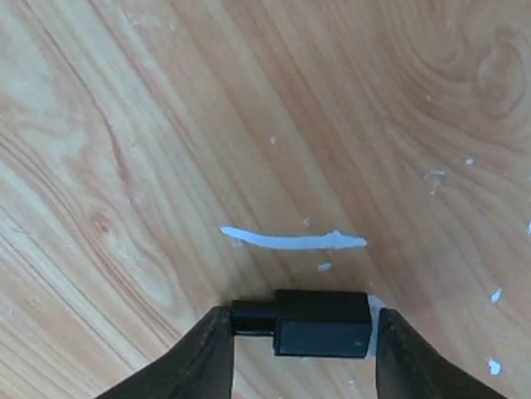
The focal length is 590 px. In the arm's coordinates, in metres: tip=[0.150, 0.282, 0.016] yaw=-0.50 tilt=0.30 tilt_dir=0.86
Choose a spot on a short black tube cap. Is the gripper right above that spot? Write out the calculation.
Short black tube cap: at (323, 325)
Where the gripper would land: (284, 320)
Gap right in the picture: about 0.009 m
Gap up in the picture: about 0.005 m
Picture right, in the arm's axes = (cos(yaw), sin(yaw)) = (cos(-0.50), sin(-0.50)) = (0.878, -0.479)
Picture up, in the arm's axes = (-sin(yaw), cos(yaw)) = (0.479, 0.878)
Move = gap right * picture right + gap up * picture up = 0.009 * (0.878, -0.479) + 0.005 * (0.479, 0.878) = (0.010, 0.000) m
Goal = tip + move = (0.150, 0.282) + (0.010, 0.000) = (0.160, 0.282) m
Length of the move = sqrt(0.010^2 + 0.000^2) = 0.010 m
Lined up (within 0.02 m)? 0.010 < 0.02, so yes
